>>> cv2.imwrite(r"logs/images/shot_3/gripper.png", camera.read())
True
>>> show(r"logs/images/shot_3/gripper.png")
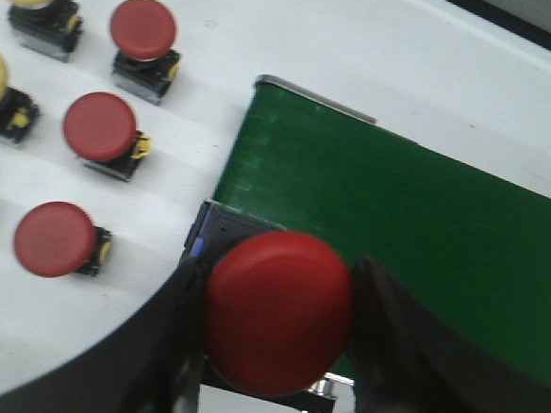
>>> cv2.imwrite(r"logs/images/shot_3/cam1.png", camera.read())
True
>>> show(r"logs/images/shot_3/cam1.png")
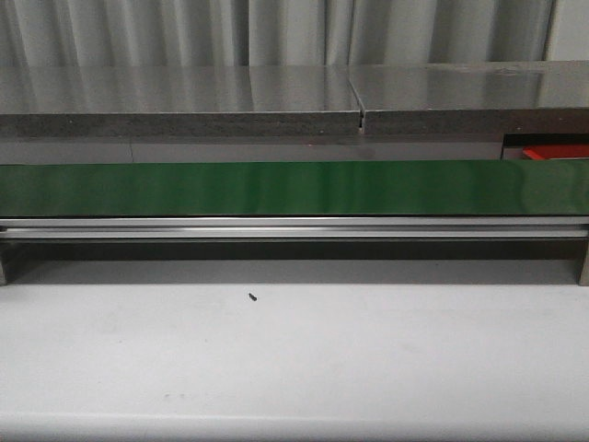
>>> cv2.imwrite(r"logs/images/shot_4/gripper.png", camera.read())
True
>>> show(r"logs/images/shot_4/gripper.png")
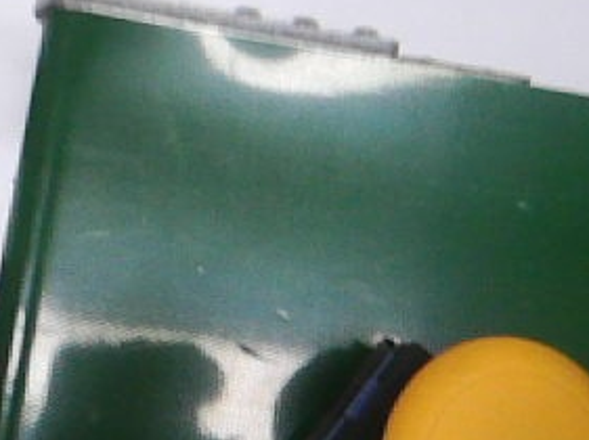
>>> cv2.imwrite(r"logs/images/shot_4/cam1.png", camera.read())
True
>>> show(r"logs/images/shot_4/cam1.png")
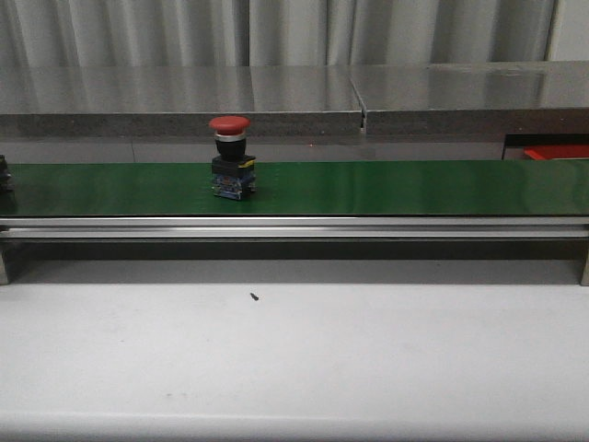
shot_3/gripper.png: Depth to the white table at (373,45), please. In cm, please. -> 38.6 centimetres.
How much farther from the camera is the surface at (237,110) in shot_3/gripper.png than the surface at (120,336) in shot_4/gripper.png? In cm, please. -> 13.1 centimetres.
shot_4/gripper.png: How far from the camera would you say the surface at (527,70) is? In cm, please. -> 31.3 centimetres.
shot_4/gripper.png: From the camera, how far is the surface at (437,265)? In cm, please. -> 22.9 centimetres.
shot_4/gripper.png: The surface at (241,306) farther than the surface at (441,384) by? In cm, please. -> 6.0 centimetres.
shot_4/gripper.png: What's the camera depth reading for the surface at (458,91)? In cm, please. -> 23.4 centimetres.
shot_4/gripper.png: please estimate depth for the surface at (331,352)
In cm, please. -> 22.4 centimetres.
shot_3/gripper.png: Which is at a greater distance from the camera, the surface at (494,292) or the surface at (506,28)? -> The surface at (506,28).
